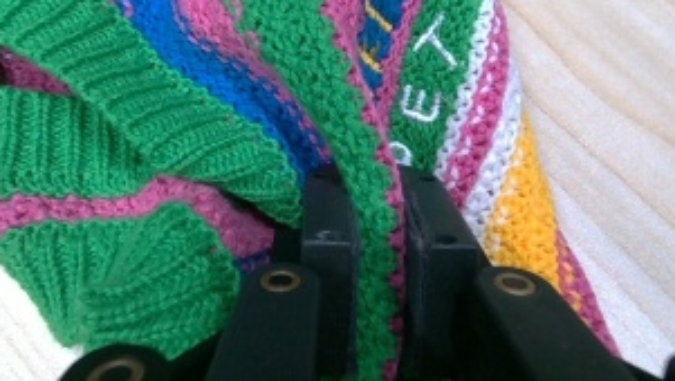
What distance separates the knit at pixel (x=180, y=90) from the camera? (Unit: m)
0.096 metres
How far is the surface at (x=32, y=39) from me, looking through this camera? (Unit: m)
0.092 metres
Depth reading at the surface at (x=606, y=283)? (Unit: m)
0.117 metres
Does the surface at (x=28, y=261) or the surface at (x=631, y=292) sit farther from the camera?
The surface at (x=631, y=292)
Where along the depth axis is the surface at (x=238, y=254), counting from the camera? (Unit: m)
0.093 metres
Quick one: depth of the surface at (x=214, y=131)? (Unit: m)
0.094 metres
